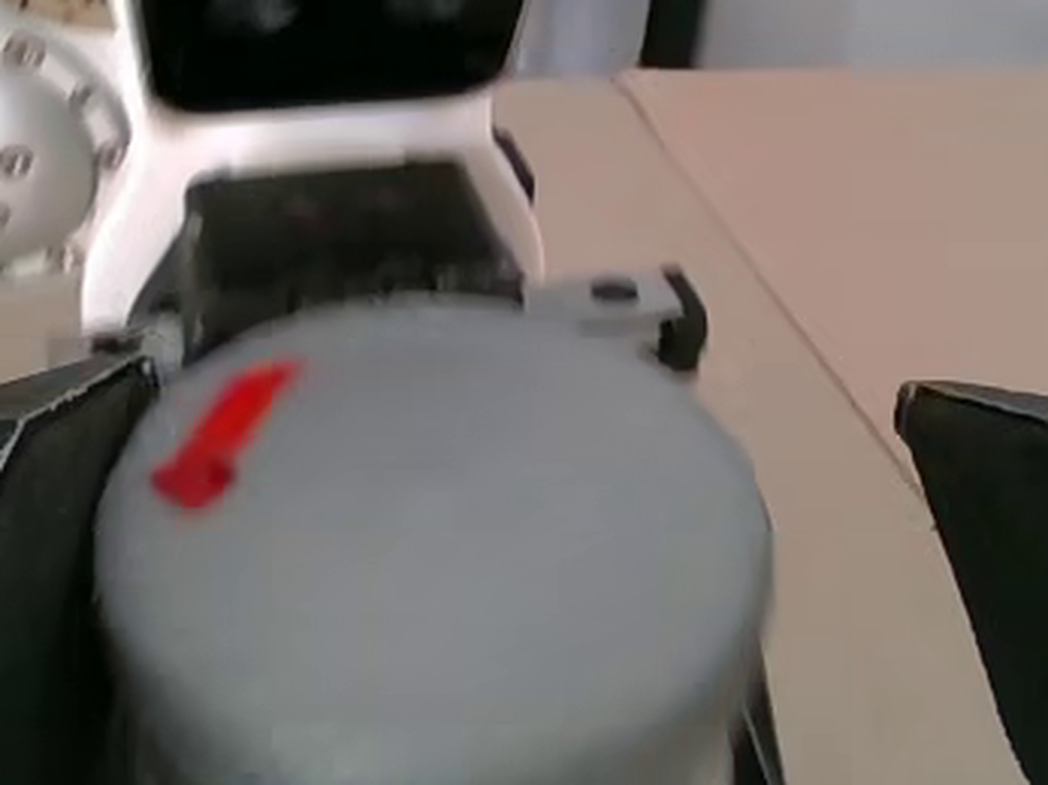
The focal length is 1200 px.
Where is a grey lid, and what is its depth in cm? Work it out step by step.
Pixel: (481, 560)
Edge pixels: (104, 596), (758, 499)
Span in the image = √((758 − 104)² + (596 − 499)²) = 661 px
Physical span ≈ 4.5 cm
Distance from the camera = focal length × physical span ÷ span in the image = 1200 × 4.5 ÷ 661 = 8.2 cm
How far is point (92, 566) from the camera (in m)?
0.079
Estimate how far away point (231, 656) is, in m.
0.072
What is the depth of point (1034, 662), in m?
0.082
